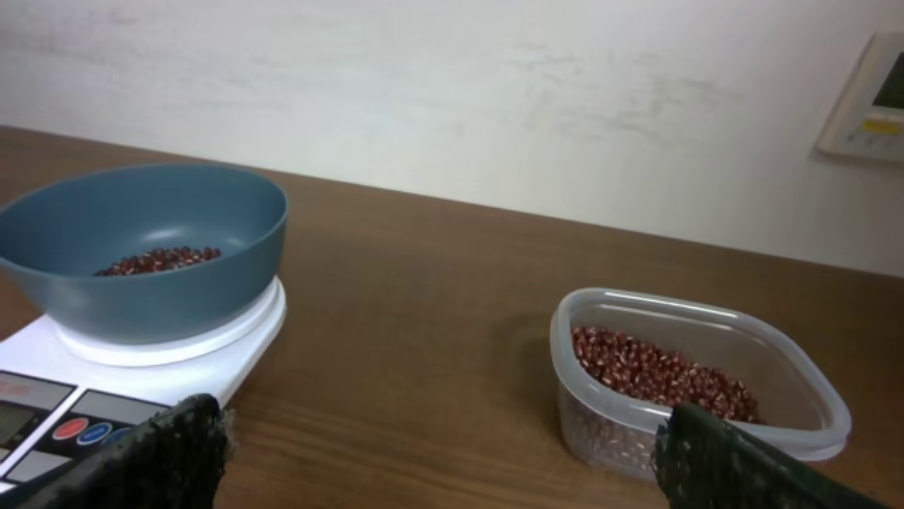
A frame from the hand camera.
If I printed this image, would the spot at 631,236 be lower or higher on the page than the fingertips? Higher.
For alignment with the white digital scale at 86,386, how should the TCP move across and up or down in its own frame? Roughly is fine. Left 9 in; down 4 in.
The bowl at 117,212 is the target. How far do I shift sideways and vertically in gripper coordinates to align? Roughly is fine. Left 10 in; down 2 in.
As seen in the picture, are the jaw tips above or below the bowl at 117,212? Below.
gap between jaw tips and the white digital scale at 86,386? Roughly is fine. 11 in.
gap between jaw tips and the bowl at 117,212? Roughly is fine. 14 in.
